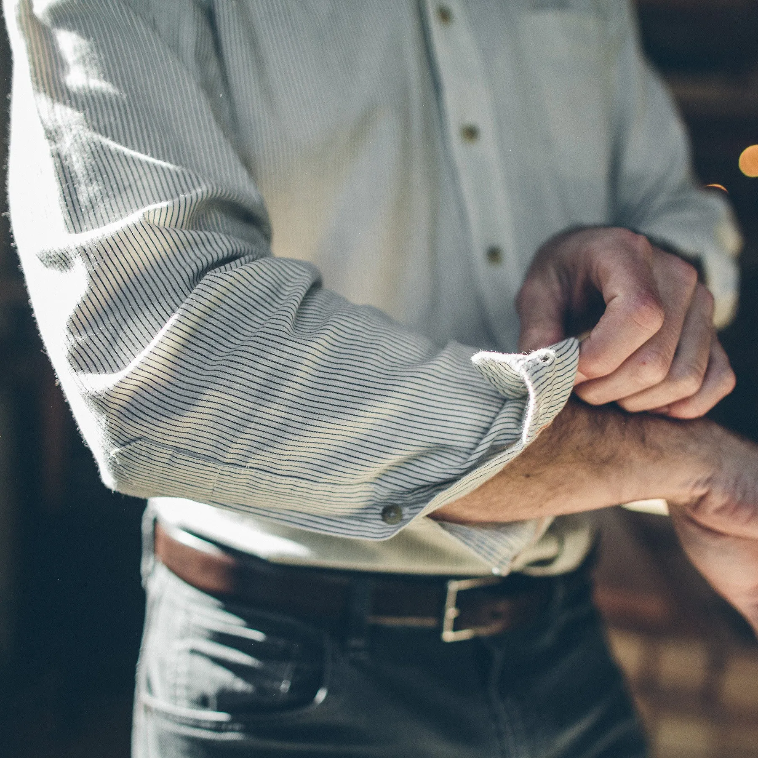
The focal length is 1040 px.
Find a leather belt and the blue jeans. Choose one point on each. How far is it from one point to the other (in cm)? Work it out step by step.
Leather belt: pixel (340, 591), depth ≈ 73.5 cm
Blue jeans: pixel (375, 687), depth ≈ 73.5 cm
Difference across the image ≈ 7.3 cm
Depth difference = 73.5 − 73.5 = 0.0 cm
Total distance = √(difference across the image² + depth difference²) = √(7.3² + 0.0²) = 7.3 cm
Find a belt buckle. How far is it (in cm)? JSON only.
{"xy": [455, 611], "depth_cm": 75.7}
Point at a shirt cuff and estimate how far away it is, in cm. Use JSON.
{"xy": [537, 415], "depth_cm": 59.1}
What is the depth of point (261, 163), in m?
0.706
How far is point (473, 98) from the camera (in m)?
0.774
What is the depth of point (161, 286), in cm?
59.0
